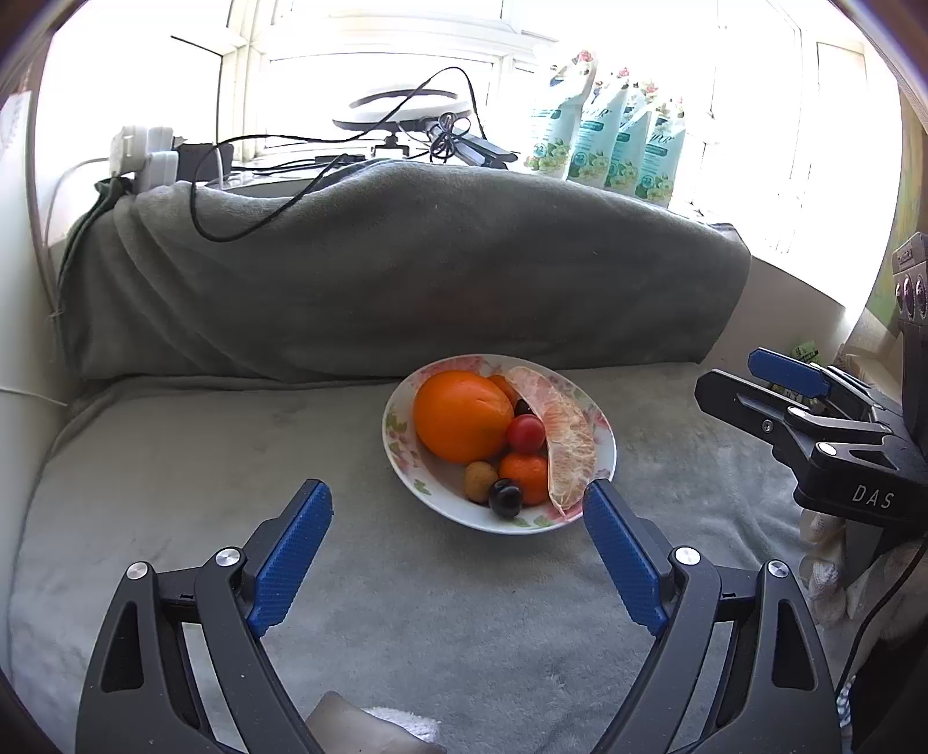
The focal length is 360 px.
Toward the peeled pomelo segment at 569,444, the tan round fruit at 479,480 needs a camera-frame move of 0.060 metres right, 0.021 metres up and 0.006 metres forward.
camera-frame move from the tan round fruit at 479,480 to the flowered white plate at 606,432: 0.106 metres right, 0.022 metres up and 0.045 metres forward
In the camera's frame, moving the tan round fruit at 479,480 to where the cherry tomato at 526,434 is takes 0.031 metres right, 0.029 metres up and 0.003 metres forward.
